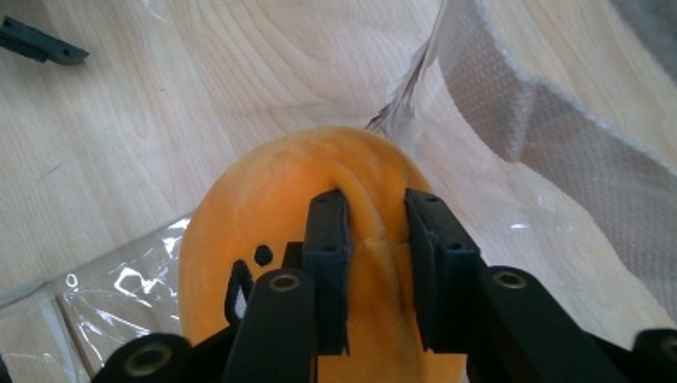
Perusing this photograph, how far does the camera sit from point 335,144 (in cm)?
12.7

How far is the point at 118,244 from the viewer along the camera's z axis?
0.767 feet

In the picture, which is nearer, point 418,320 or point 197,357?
point 197,357

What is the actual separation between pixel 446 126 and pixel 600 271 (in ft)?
0.473

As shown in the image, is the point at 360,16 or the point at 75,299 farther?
the point at 360,16

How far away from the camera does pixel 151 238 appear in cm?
23.5

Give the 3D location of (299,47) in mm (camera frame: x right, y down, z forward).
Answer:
(-26, -99, 257)

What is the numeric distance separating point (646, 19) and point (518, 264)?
0.210 metres

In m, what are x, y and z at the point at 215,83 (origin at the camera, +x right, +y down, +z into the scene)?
(-0.082, -0.072, 0.250)

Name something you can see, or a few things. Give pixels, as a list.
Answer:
- white woven strap (562, 175)

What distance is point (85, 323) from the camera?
0.227 m

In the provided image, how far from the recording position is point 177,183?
241mm

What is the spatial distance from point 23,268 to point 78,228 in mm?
39

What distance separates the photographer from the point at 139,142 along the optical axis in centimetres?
24.2

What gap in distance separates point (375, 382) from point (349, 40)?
227 millimetres

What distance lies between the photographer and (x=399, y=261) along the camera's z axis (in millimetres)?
92

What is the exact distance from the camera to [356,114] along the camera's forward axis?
25.4cm

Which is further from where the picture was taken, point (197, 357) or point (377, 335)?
point (377, 335)
